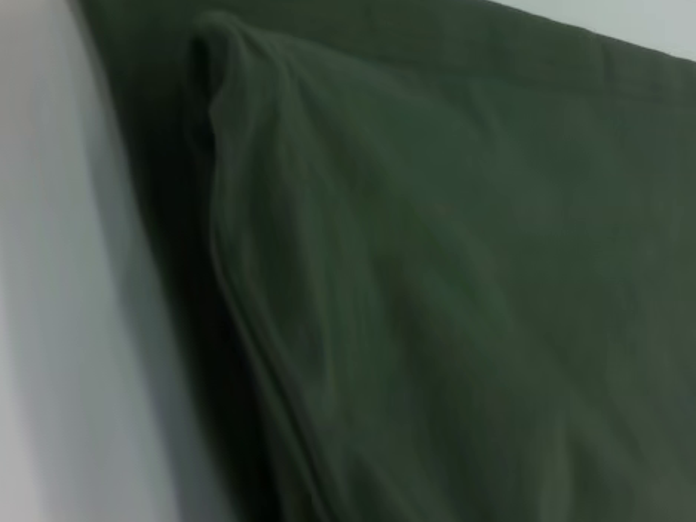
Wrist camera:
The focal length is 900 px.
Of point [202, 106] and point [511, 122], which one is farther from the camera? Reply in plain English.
From the camera's viewpoint, the farther of point [511, 122] and point [202, 106] is point [511, 122].

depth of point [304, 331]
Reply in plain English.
Point [304, 331] is at a depth of 0.233 m.

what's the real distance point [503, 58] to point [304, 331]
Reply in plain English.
Going straight from point [503, 58] to point [304, 331] covers 0.168 m.

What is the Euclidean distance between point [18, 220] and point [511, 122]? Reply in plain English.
Measured in 3D, the distance from point [18, 220] to point [511, 122] is 0.202 m.

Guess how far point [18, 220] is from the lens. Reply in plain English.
The camera sees point [18, 220] at a depth of 0.198 m.

